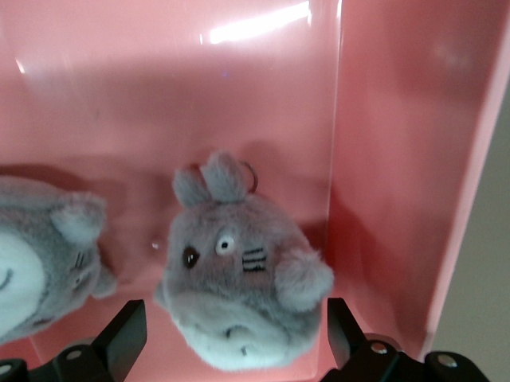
Prompt: For someone standing behind the camera and looking the same way, is the pink bin at (358, 103) to their left or right?
Response: right

Prompt: If a grasp were aimed at the exact centre of this view, on which side of the gripper would the pink bin at (358, 103) be, right or left?
Response: right

